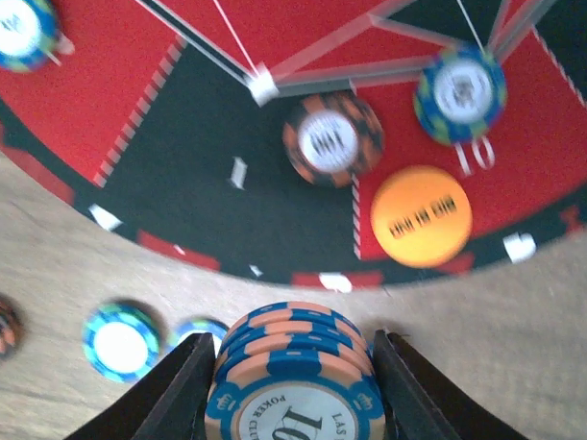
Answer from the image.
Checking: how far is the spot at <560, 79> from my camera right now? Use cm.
Approximately 18.2 centimeters.
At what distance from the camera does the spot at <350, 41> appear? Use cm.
Approximately 18.2 centimeters.
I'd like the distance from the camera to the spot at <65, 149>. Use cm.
Approximately 19.2 centimeters.
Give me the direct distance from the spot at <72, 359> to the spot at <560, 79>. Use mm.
Approximately 299 millimeters.
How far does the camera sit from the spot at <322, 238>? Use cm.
Approximately 19.6 centimeters.
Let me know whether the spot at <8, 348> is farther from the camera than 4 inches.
Yes.
